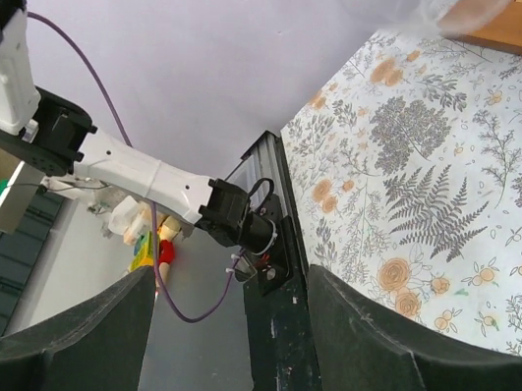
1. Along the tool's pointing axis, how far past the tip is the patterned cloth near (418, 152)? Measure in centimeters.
30
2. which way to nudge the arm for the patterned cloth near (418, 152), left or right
right
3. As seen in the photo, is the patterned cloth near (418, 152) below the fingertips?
no
